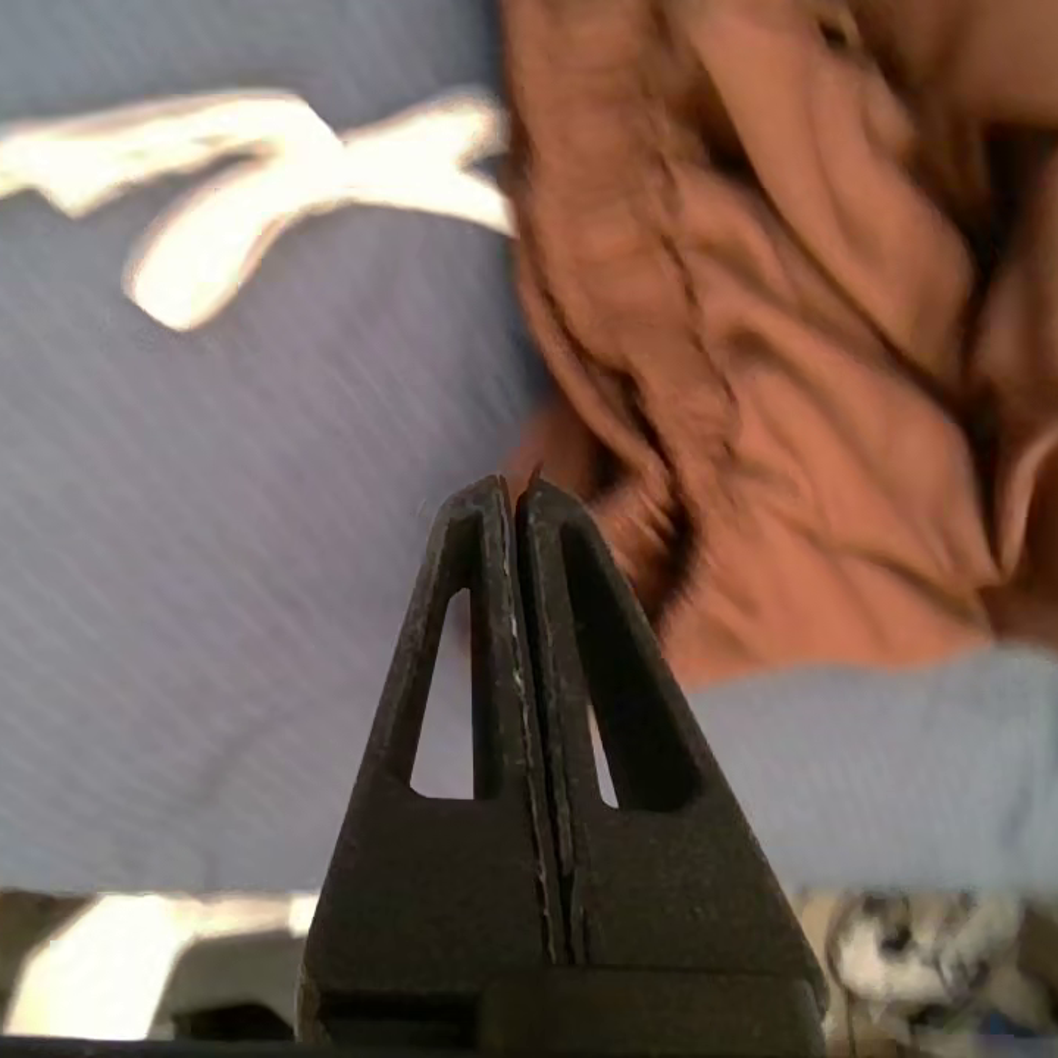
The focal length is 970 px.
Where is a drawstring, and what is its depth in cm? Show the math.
Position in the image: (209, 246)
Edge pixels: (160, 99), (200, 324)
Apparent size = √((200 - 160)² + (324 - 99)²) = 229 px
Actual size ≈ 5.5 cm
Distance = focal length × actual size / apparent size = 970 × 5.5 / 229 = 23.3 cm
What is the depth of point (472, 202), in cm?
25.9
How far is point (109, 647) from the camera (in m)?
0.272
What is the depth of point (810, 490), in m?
0.265
